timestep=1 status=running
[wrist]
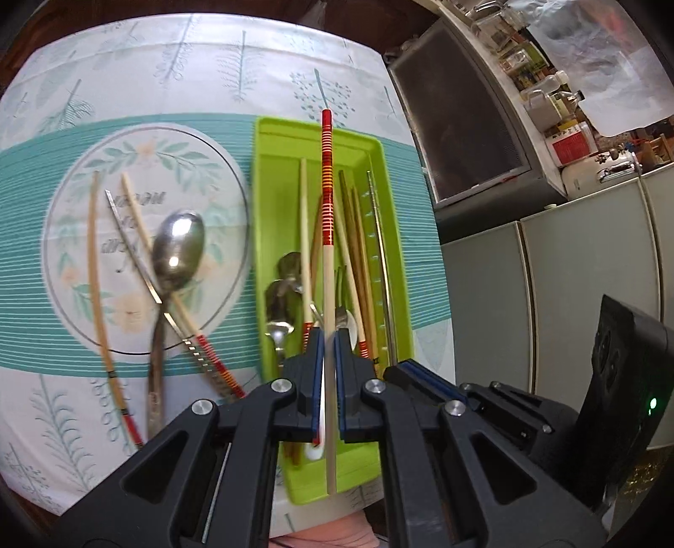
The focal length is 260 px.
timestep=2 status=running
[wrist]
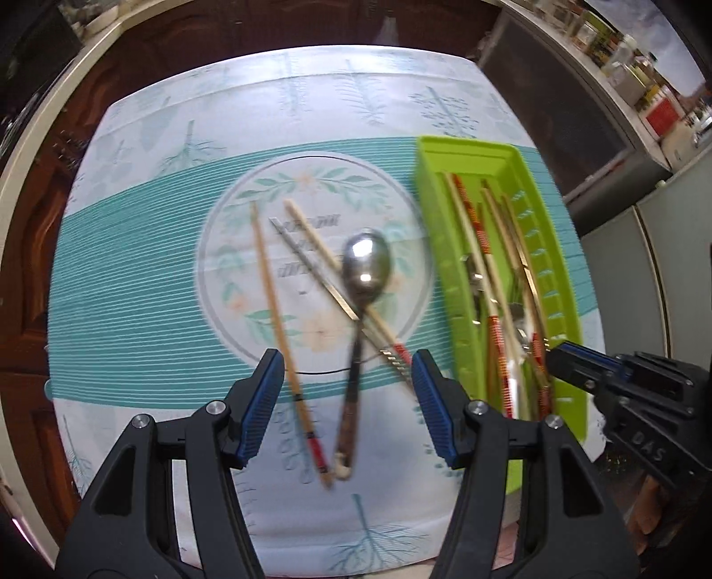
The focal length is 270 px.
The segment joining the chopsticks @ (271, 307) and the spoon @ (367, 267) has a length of 8.2cm.
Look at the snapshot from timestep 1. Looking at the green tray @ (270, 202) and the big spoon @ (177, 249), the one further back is the green tray.
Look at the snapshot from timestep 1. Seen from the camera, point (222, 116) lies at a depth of 21.2cm.
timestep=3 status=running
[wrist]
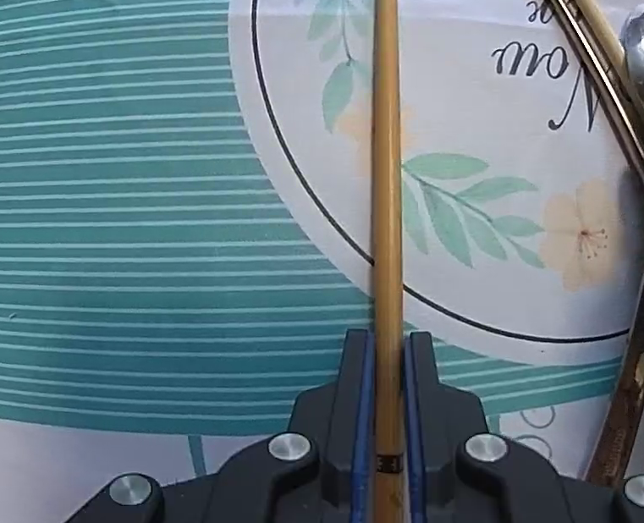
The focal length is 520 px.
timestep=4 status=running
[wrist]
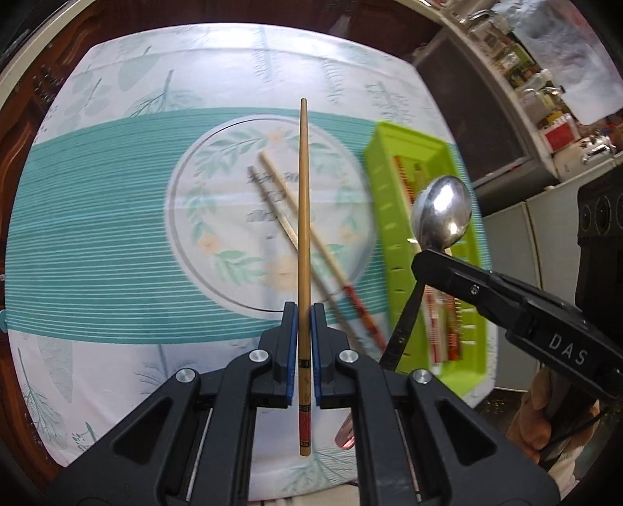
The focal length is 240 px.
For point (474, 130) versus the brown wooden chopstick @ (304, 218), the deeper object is point (474, 130).
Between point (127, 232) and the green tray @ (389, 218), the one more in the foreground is point (127, 232).
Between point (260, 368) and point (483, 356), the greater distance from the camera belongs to point (483, 356).
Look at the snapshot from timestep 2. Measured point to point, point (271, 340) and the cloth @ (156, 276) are 13.0cm apart.
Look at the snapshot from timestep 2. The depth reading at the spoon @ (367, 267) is 21.4cm.
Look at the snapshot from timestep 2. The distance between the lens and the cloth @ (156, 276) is 21.0cm.
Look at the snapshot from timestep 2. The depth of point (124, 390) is 17.7cm.
